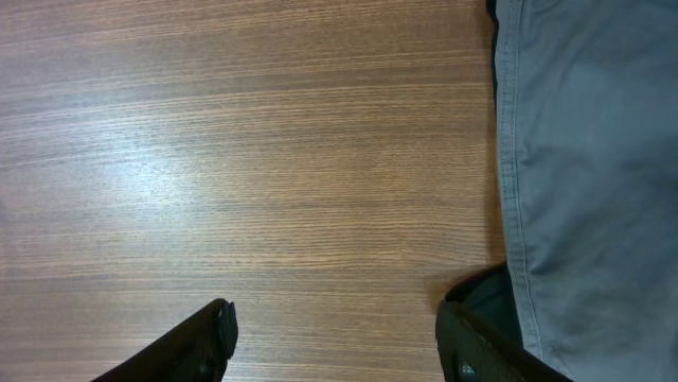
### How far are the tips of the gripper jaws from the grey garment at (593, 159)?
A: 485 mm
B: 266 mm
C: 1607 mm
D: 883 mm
B: 266 mm

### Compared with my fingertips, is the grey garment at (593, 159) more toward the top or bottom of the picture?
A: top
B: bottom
A: top

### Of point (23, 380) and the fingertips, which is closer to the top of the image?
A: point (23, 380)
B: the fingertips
B: the fingertips

